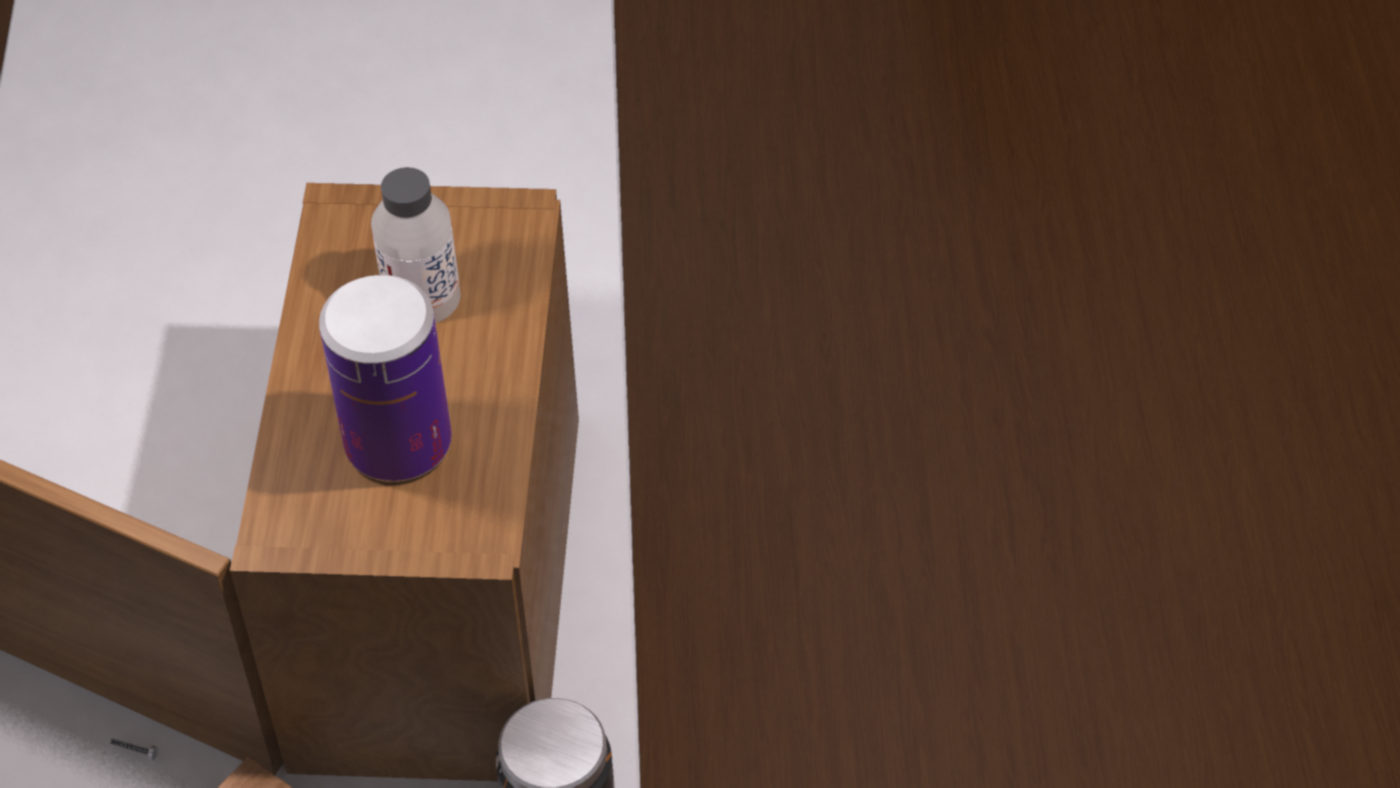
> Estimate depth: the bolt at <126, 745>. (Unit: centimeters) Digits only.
171
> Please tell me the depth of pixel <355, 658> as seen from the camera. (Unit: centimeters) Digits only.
159
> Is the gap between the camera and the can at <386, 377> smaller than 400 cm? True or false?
true
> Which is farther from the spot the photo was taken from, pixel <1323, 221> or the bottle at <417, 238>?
pixel <1323, 221>
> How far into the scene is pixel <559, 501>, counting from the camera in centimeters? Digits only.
175
